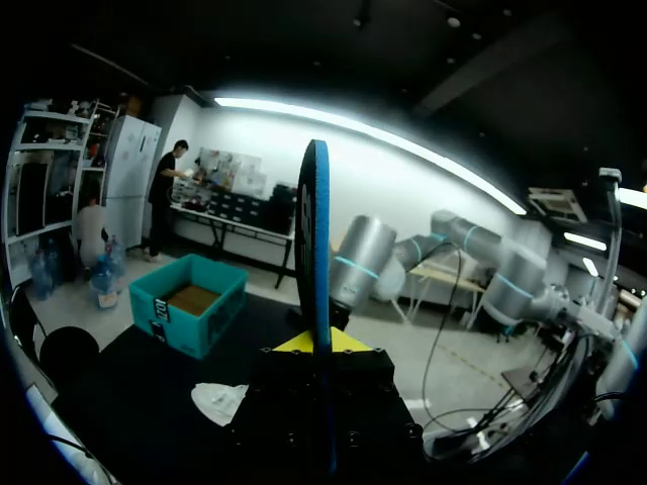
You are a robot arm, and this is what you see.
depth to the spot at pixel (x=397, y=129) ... 8.6 feet.
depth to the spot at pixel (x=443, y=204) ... 10.5 feet.
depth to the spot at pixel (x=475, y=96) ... 5.5 feet.
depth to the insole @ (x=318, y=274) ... 0.3 feet.
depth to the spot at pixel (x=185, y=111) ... 7.8 feet.
